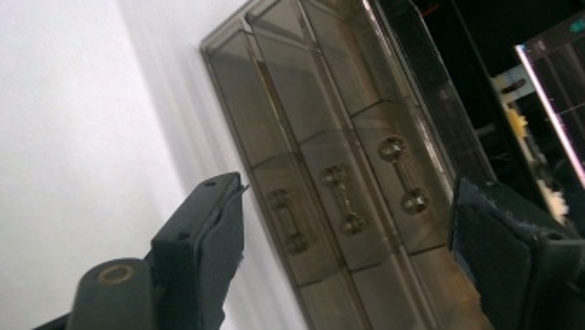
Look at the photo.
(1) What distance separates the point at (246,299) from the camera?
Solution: 7 in
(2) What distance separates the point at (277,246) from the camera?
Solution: 8 in
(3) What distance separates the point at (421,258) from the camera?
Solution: 7 in
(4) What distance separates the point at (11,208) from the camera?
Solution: 5 in
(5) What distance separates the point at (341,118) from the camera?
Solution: 7 in
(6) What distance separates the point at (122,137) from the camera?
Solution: 7 in
